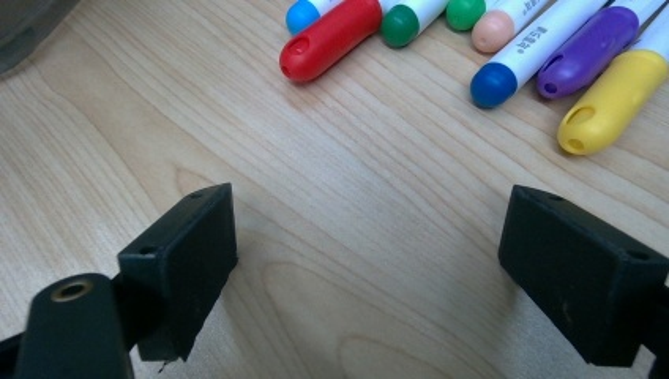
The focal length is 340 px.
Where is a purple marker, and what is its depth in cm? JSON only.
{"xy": [576, 62], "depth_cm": 11.8}
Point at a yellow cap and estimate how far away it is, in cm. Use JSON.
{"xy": [598, 119], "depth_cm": 10.6}
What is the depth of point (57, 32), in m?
0.15
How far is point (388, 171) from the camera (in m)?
0.12
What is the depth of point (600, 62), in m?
0.12
